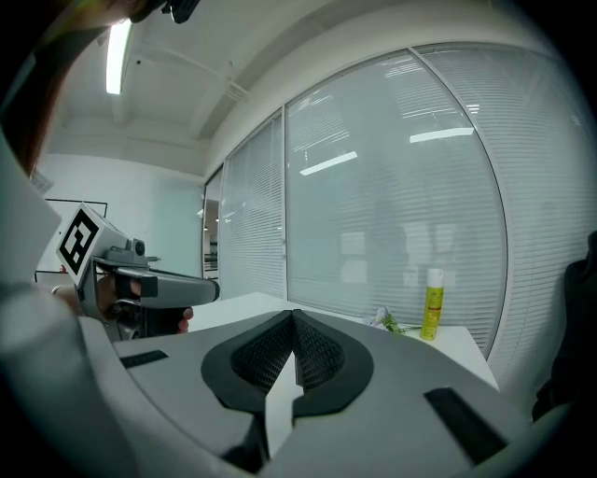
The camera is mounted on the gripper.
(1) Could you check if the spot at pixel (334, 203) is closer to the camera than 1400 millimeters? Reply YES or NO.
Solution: YES
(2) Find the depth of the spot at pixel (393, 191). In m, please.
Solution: 0.511 meters
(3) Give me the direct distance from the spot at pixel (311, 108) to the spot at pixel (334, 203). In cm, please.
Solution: 77.1 centimeters
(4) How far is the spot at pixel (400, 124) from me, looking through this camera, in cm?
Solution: 46.3 centimeters
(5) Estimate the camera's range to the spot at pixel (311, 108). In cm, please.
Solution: 79.4 centimeters
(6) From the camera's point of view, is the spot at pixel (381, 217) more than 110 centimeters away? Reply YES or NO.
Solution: NO
